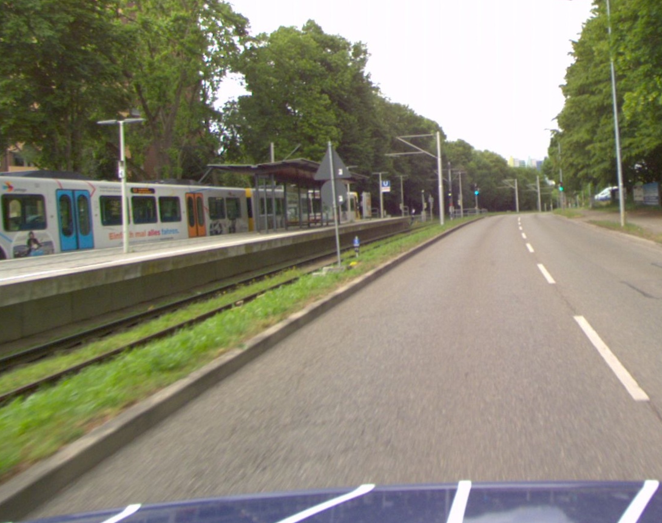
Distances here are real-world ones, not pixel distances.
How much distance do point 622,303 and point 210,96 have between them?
37.8 meters

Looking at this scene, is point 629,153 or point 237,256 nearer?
point 237,256

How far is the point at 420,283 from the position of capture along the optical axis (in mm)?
11400

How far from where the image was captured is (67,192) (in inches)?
831

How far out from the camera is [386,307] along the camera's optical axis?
905 cm

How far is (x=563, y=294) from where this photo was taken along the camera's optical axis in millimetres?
8801

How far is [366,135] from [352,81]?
19.7ft

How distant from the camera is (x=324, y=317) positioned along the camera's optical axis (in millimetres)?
8363

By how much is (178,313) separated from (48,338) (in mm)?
2424

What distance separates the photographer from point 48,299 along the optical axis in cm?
1115

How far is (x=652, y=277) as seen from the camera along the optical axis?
9738mm

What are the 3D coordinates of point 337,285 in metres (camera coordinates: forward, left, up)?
(10.66, -0.22, -0.43)

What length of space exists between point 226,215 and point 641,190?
100 ft

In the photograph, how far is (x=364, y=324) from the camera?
7895 mm

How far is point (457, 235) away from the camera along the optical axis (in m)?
24.8

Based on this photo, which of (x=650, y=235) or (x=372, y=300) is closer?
(x=372, y=300)

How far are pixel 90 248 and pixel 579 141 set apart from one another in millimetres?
23015

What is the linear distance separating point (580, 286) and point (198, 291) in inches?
431

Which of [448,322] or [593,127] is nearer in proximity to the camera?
[448,322]

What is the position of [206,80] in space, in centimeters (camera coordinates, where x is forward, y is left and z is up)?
(4307, 868, 1341)

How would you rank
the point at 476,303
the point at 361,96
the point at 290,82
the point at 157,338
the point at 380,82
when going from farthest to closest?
the point at 380,82 → the point at 361,96 → the point at 290,82 → the point at 157,338 → the point at 476,303

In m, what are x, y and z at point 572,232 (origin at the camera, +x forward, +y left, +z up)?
(22.72, -10.66, 1.20)

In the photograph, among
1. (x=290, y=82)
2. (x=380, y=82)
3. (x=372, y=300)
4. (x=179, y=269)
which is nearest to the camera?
(x=372, y=300)
